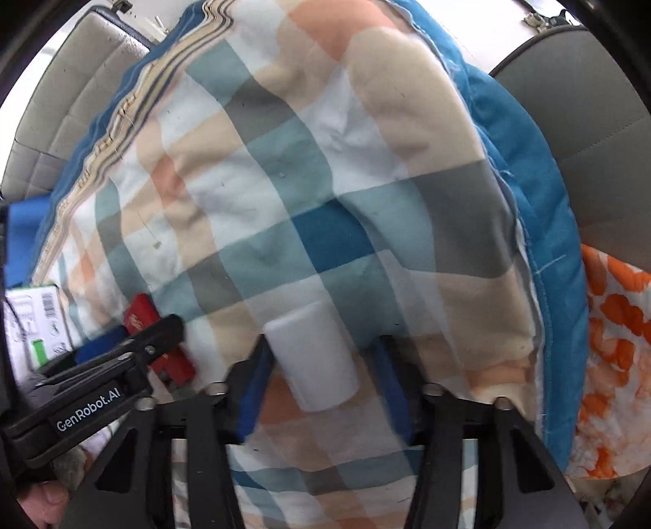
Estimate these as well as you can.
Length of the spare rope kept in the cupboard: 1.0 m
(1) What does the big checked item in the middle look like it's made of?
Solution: It looks like it's made of fabric.
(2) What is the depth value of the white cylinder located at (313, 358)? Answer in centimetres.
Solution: 9.4 cm
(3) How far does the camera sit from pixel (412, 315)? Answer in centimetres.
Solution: 9.9 cm
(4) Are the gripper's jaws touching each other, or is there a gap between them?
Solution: There is a gap between the jaws.
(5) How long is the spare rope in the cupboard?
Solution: 1.0 m
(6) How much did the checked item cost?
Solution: Can't tell from the photo.
